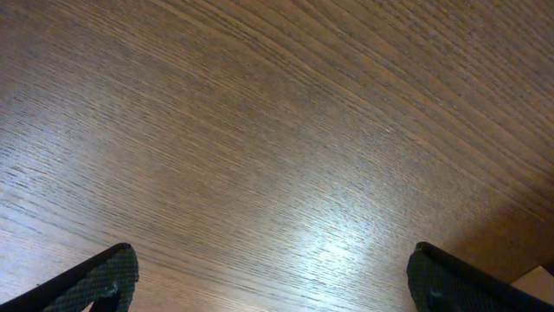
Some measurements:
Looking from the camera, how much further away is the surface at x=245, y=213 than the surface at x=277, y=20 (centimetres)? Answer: 5 cm
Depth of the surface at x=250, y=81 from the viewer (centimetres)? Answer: 15 cm
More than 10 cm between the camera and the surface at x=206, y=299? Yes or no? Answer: Yes
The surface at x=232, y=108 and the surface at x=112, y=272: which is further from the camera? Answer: The surface at x=232, y=108
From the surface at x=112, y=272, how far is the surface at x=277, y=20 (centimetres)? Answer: 12 cm
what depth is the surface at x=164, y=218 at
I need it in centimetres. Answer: 19 cm
